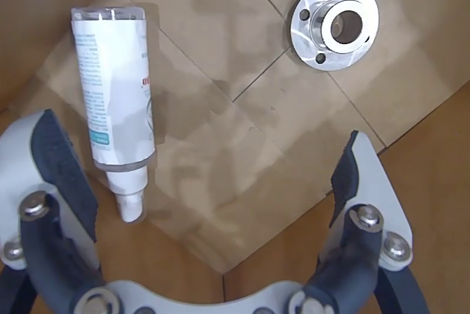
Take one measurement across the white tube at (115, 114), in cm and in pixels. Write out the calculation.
Actual size ≈ 3.8 cm
Endpoints: (86, 116), (152, 112)
Size in the image = √((152 − 86)² + (116 − 112)²) = 66 px
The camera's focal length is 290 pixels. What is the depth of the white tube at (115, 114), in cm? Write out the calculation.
Distance = focal length × actual size / size in the image = 290 × 3.8 / 66 = 16.7 cm
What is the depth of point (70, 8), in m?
0.160
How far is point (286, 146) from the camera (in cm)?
21.2
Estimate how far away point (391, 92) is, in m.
0.198
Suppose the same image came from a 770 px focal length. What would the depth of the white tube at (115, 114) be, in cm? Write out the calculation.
Distance = focal length × actual size / size in the image = 770 × 3.8 / 66 = 44.3 cm
